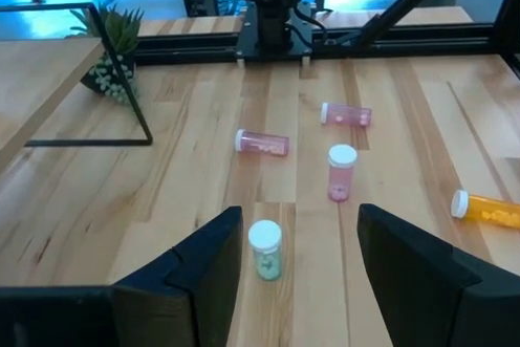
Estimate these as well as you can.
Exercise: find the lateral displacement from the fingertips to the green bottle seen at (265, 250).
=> For the green bottle seen at (265, 250): 0.5 in left.
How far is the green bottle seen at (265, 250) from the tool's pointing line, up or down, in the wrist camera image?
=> Approximately 3.9 in down.
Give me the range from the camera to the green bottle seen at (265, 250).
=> About 10.3 in.
